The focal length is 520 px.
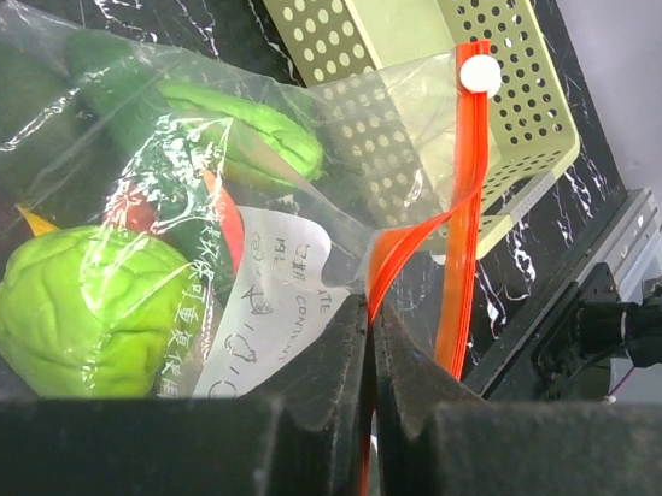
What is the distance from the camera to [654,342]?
0.477 metres

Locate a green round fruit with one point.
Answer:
(91, 308)

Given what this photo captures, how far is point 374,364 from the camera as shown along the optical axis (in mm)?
98

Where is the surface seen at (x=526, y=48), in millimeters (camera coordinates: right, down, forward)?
(175, -179, 451)

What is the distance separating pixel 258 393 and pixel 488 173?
1.505 ft

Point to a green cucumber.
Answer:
[241,130]

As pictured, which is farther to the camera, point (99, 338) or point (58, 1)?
point (58, 1)

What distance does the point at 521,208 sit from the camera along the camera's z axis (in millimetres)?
397

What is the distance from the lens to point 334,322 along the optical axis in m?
0.119

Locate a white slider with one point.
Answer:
(480,72)

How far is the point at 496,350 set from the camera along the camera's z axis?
496 mm

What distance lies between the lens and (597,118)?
2.183ft

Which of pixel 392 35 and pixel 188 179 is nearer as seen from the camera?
pixel 188 179

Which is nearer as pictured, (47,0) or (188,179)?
(188,179)

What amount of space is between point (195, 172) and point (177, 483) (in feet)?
0.598

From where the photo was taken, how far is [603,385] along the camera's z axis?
609mm

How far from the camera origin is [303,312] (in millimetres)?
157

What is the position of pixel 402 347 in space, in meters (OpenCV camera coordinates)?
(0.014, 0.019, 0.102)

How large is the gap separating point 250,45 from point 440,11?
0.217m

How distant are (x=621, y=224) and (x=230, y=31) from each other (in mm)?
574
